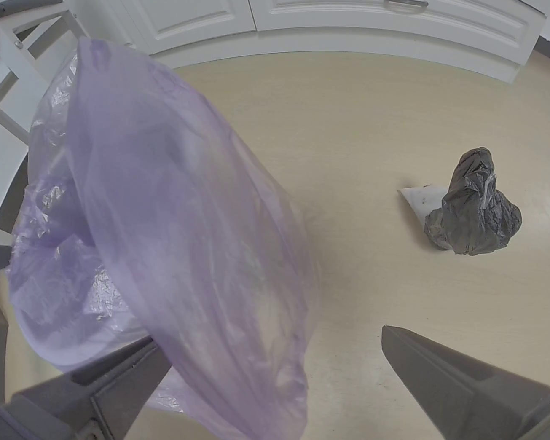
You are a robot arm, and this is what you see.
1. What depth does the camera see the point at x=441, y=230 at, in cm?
roughly 24 cm
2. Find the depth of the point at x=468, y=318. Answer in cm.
roughly 24 cm
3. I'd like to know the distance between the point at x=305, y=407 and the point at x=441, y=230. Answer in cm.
roughly 30 cm
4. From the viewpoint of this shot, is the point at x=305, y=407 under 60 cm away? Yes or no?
yes
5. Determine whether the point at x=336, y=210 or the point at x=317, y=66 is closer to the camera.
the point at x=336, y=210
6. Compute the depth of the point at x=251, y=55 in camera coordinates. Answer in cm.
roughly 60 cm
